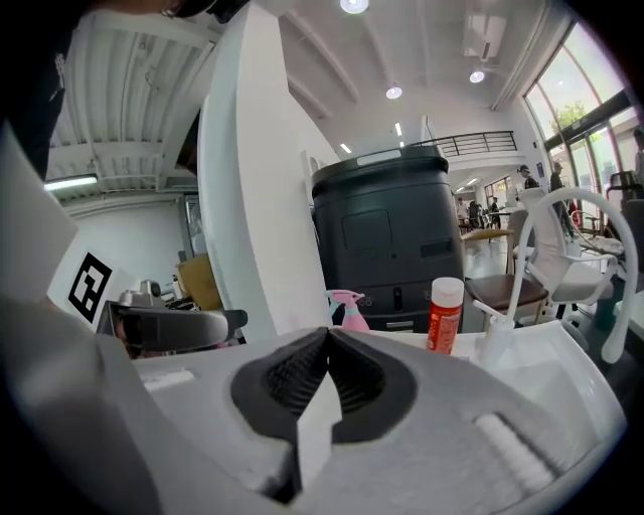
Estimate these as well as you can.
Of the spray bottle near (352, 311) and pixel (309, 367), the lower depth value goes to pixel (309, 367).
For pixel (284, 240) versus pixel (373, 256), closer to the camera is pixel (284, 240).
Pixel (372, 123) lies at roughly 4135 mm from the camera.
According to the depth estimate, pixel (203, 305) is 1024 mm from the camera.
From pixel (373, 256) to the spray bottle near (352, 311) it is 220 mm.
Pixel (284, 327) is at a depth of 355 mm.
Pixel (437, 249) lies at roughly 430 mm from the camera.
